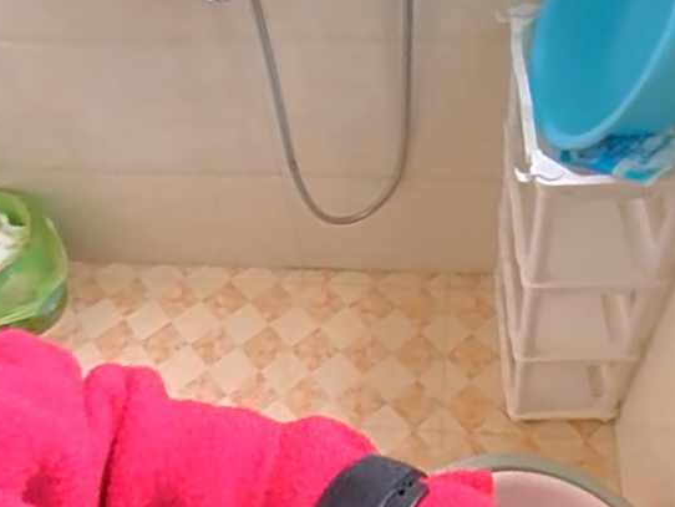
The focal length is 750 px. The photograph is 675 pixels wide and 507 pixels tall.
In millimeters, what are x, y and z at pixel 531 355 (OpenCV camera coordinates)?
(290, 152, 1117)

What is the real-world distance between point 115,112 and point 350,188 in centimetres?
42.7

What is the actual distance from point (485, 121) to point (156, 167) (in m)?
0.606

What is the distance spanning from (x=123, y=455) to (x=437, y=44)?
0.910m

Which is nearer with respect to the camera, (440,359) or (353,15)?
(353,15)

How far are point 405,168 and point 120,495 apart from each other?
1.021 meters

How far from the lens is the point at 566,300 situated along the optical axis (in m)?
1.084

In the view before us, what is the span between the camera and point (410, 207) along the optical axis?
138.8cm

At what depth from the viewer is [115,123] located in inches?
52.28

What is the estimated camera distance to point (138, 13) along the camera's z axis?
1106mm

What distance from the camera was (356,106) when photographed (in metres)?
1.204

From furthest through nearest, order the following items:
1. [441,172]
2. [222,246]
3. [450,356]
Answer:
[222,246] → [450,356] → [441,172]

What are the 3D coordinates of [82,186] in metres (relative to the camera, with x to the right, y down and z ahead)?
(-0.493, -0.132, 1.490)

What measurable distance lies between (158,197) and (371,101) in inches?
19.69

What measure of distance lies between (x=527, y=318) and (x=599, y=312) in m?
0.114

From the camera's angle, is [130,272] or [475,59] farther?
[130,272]

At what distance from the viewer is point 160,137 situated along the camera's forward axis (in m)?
1.341

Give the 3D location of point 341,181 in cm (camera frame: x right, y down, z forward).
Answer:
(0.9, -12.9, 133.3)

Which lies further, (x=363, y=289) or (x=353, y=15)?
(x=363, y=289)

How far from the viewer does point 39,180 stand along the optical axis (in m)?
1.489

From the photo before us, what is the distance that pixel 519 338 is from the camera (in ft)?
3.662

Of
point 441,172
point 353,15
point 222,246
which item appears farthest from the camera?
point 222,246

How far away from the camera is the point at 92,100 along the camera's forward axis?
129.5 centimetres
